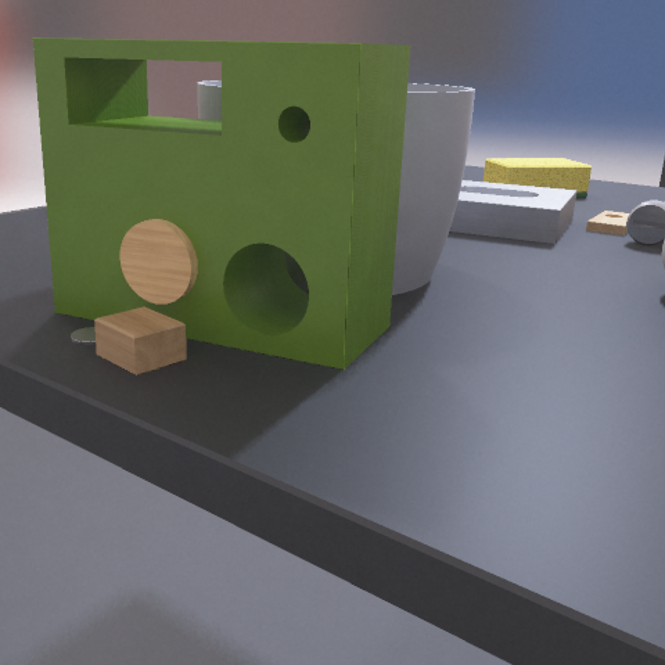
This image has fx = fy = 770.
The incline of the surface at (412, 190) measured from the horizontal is 84°.
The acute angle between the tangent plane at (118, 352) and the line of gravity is 0°.
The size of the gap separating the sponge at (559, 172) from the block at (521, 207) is 8.5 centimetres.
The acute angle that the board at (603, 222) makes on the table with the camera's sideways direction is 59°.
